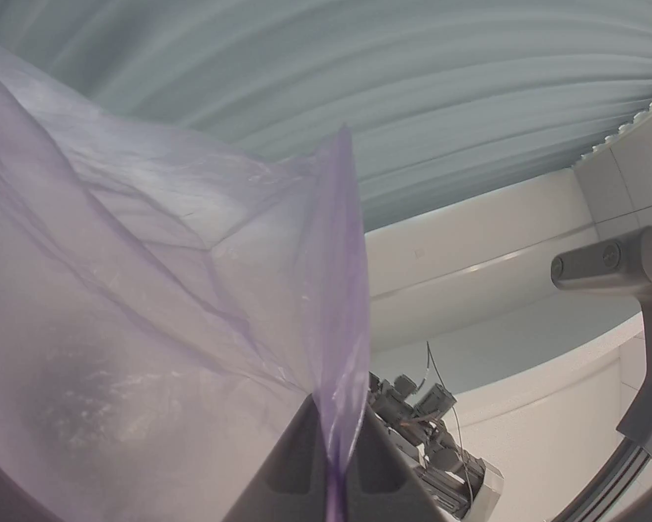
| pixel (262, 113) distance from viewpoint | 2ft |
| pixel (409, 72) z-depth | 2ft |
| camera range to pixel (466, 313) | 7ft |
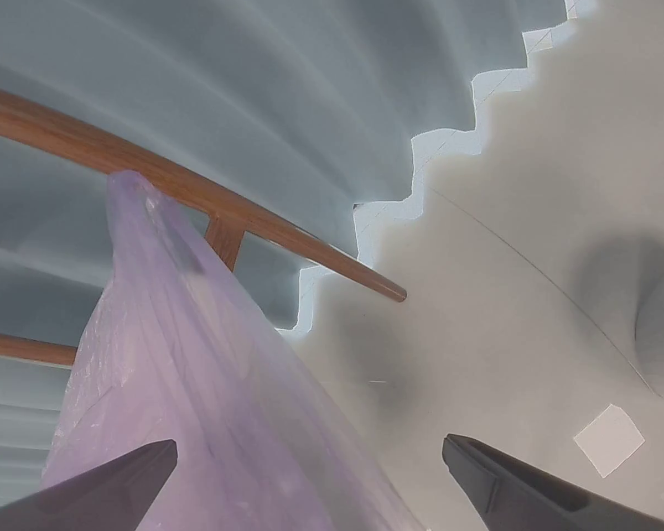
| pixel (235, 74) distance from viewpoint | 1ft |
| camera range to pixel (62, 211) | 1ft |
